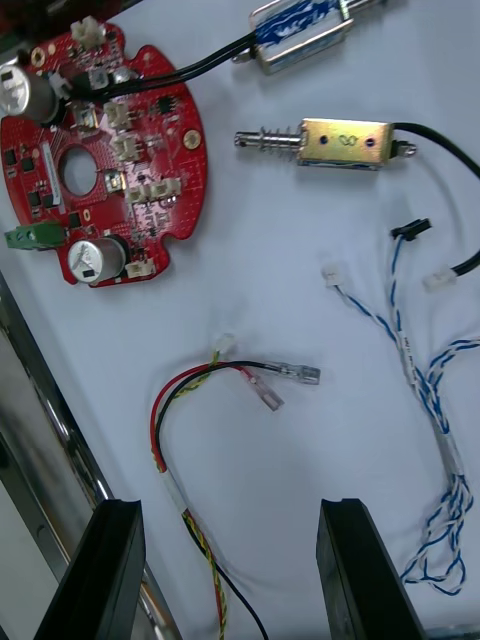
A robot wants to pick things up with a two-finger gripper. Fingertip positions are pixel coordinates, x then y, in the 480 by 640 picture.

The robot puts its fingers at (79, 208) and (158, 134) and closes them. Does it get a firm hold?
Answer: No

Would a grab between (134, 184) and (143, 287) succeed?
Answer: No

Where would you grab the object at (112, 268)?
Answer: [[107, 207], [118, 305]]

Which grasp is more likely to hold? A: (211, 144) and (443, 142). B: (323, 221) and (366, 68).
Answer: B

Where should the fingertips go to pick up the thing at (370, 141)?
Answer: [[319, 199], [332, 90]]

